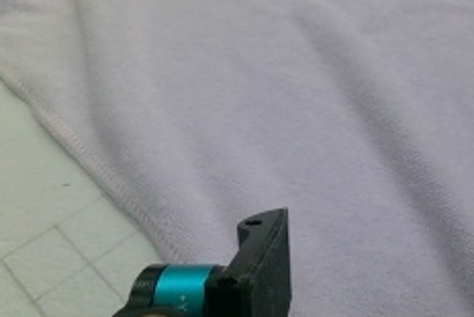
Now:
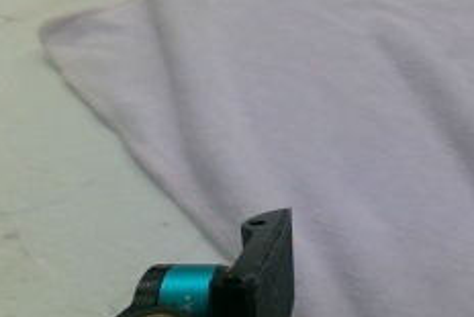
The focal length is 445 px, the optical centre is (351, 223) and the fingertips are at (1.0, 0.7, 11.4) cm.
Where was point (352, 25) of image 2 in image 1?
[272, 6]
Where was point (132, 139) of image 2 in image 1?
[41, 107]
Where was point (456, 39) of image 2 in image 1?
[372, 17]
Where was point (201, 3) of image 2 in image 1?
out of view
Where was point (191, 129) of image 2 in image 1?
[97, 95]
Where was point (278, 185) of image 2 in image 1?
[185, 149]
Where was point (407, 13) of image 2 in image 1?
out of view
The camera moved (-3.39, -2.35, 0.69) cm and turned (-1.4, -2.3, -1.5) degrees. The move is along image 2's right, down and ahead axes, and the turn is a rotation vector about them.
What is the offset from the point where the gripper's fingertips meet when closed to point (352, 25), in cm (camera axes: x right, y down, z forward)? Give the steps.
Same point in image 1: (272, 6)
Lens distortion: small
Without the rotation = (272, 6) rotated by (1.4, 2.3, 1.5) degrees = (295, -8)
Parallax in x = 295 − 352 = -57 px
Pixels from centre = 295 − 351 = -56 px
Depth = (focal length × move right − pixels from centre × move ahead) ÷ parallax = (445 × (-3.39) − (-56) × 0.69) ÷ (-57) = (-1508.55 − (-38.64)) ÷ (-57) = -1469.91 ÷ (-57) = 25.8 cm
Right of the camera = (x − centre x) × depth ÷ focal length = (352 − 351) × 25.8 ÷ 445 = 0.1 cm
Down from the camera = (y − centre y) × depth ÷ focal length = (25 − 223) × 25.8 ÷ 445 = -11.5 cm
From the fingertips = (right, down, depth) − fingertips = (0.1, -11.5, 25.8) − (1.0, 0.7, 11.4) = (-0.9, -12.2, 14.4) cm
Between the fingers? no
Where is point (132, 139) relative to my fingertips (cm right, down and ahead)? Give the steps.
Same point in image 1: (41, 107)
Lens distortion: small
Without the rotation = (41, 107) rotated by (1.4, 2.3, 1.5) degrees = (68, 91)
Parallax in x = 68 − 132 = -64 px
Pixels from centre = 68 − 351 = -283 px
Depth = (focal length × move right − pixels from centre × move ahead) ÷ parallax = (445 × (-3.39) − (-283) × 0.69) ÷ (-64) = (-1508.55 − (-195.27)) ÷ (-64) = -1313.28 ÷ (-64) = 20.5 cm
Right of the camera = (x − centre x) × depth ÷ focal length = (132 − 351) × 20.5 ÷ 445 = -10.1 cm
Down from the camera = (y − centre y) × depth ÷ focal length = (139 − 223) × 20.5 ÷ 445 = -3.9 cm
From the fingertips = (right, down, depth) − fingertips = (-10.1, -3.9, 20.5) − (1.0, 0.7, 11.4) = (-11.1, -4.6, 9.1) cm
Between the fingers? no
